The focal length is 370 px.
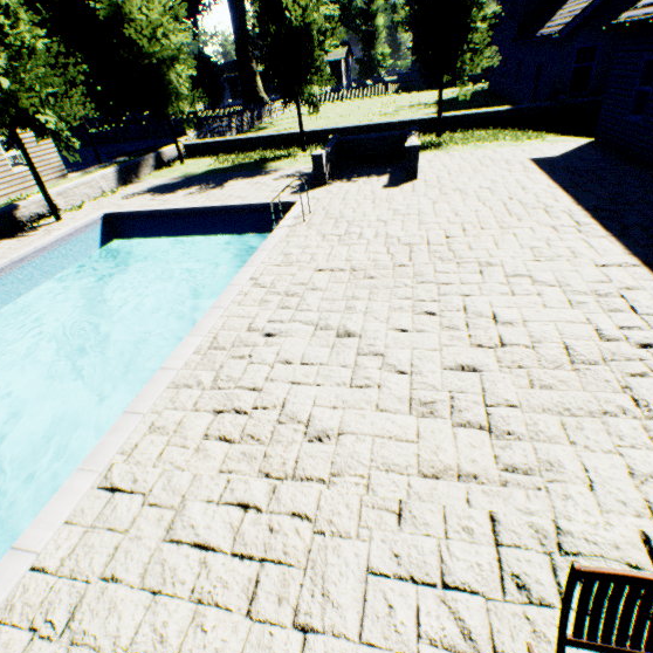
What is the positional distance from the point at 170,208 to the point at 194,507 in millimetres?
11697

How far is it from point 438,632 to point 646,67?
610 inches

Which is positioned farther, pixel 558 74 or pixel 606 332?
pixel 558 74

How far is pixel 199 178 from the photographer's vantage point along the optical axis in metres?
16.7

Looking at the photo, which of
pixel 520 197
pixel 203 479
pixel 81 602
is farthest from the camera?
pixel 520 197

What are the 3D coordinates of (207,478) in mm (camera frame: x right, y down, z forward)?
(-1242, 1575, 3896)

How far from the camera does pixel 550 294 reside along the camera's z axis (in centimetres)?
597

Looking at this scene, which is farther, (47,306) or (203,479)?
(47,306)

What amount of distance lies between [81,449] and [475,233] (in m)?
9.03

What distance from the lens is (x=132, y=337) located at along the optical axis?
415 inches

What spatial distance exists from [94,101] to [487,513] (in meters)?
48.9

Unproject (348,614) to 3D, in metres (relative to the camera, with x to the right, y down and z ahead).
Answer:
(0.16, 2.14, 2.80)

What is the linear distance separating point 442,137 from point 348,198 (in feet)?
30.6

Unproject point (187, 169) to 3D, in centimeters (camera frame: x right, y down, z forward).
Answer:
(-718, -814, 1913)

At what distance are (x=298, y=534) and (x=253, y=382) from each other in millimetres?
2162

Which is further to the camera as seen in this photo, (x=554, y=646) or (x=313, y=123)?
(x=313, y=123)

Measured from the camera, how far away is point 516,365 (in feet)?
15.6

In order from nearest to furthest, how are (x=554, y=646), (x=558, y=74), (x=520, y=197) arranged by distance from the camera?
(x=554, y=646), (x=520, y=197), (x=558, y=74)

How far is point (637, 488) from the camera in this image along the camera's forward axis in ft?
10.9

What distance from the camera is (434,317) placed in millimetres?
5793

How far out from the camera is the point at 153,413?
475 cm

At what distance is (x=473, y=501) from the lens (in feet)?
11.1

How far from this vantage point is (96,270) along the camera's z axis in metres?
13.3
